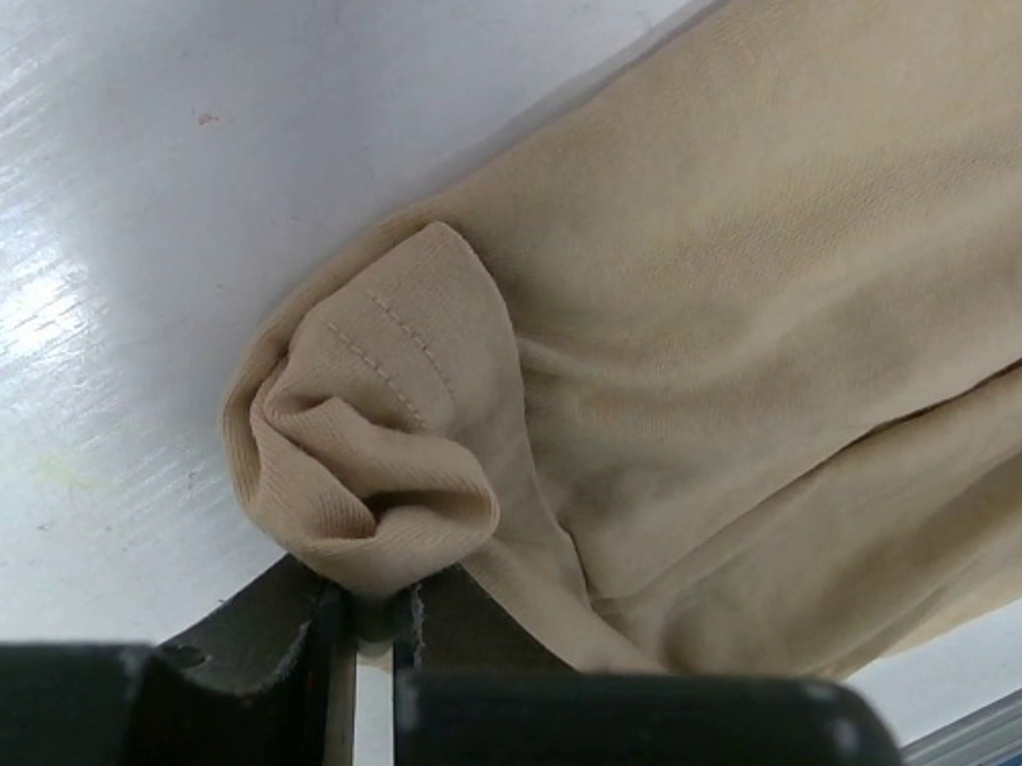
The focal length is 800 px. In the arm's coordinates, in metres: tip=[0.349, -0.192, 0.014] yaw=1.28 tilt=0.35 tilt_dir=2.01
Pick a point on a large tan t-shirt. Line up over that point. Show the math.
Large tan t-shirt: pixel (715, 371)
Where the gripper would land: (381, 495)
Error right in the image ≈ 0.062 m
Error up in the image ≈ 0.022 m
Image right, in the arm's axes = (cos(yaw), sin(yaw)) = (cos(1.28), sin(1.28)) = (0.287, 0.958)
Image up, in the arm's axes = (-sin(yaw), cos(yaw)) = (-0.958, 0.287)
Move = error right × image right + error up × image up = 0.062 × (0.287, 0.958) + 0.022 × (-0.958, 0.287) = (-0.003, 0.066) m
New position = tip + move = (0.349, -0.192) + (-0.003, 0.066) = (0.346, -0.126) m
Length of the move = √((-0.003)² + 0.066²) = 0.066 m
Lined up before the move (within 0.02 m)? 0.066 ≥ 0.02, so no
